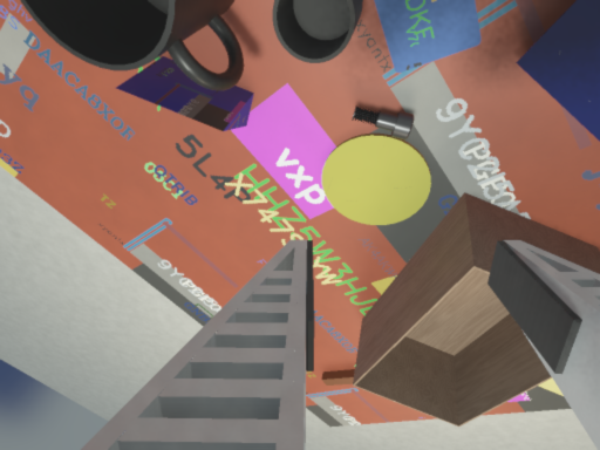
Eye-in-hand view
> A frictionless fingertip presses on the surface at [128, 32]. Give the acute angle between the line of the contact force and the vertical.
about 90°
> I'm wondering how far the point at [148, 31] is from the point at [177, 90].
about 1.6 inches
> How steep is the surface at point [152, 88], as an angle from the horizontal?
about 90°
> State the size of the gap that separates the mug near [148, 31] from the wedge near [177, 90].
about 1.0 inches
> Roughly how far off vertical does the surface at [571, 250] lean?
about 0°
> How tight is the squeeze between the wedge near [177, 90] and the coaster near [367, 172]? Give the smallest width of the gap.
about 2.8 inches
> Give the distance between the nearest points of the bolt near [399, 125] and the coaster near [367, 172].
about 0.2 inches
